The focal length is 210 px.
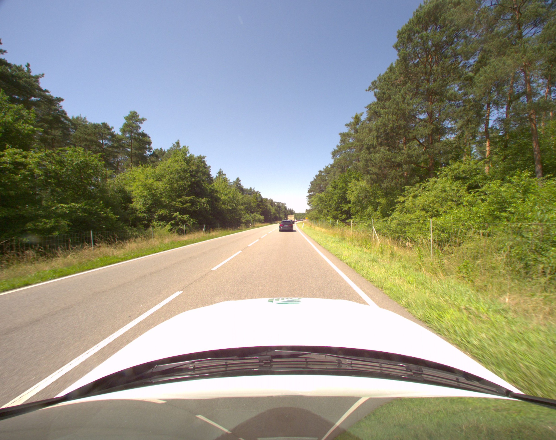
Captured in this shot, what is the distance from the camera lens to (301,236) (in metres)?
19.4

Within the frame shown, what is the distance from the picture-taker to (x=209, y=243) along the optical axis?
14028 millimetres

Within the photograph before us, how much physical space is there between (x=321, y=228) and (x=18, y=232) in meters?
24.4

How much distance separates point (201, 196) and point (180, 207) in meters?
5.56

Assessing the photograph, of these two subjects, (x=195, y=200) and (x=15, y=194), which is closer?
(x=15, y=194)

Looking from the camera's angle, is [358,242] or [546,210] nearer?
[546,210]

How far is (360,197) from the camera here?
80.6ft

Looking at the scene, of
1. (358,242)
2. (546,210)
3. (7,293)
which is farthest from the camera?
(358,242)

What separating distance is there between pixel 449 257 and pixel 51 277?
12.1 metres

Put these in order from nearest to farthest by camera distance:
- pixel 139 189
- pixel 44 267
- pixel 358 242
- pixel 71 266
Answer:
1. pixel 71 266
2. pixel 44 267
3. pixel 358 242
4. pixel 139 189

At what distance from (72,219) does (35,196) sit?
2623 millimetres

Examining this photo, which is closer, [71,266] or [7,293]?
[7,293]

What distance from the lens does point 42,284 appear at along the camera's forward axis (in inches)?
209

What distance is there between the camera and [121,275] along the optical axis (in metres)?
6.03

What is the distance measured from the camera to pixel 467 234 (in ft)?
24.6

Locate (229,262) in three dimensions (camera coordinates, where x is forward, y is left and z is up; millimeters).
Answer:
(7591, 1905, -1572)

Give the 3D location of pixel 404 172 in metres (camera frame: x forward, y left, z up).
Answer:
(15.57, -9.14, 3.40)

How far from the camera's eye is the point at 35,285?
5.21 m

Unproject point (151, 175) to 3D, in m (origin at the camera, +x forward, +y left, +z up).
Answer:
(26.76, 16.79, 5.50)

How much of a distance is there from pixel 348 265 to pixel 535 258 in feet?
13.9

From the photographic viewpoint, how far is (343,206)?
3740 centimetres

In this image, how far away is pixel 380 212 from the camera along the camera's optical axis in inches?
826

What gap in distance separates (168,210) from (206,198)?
7792 millimetres
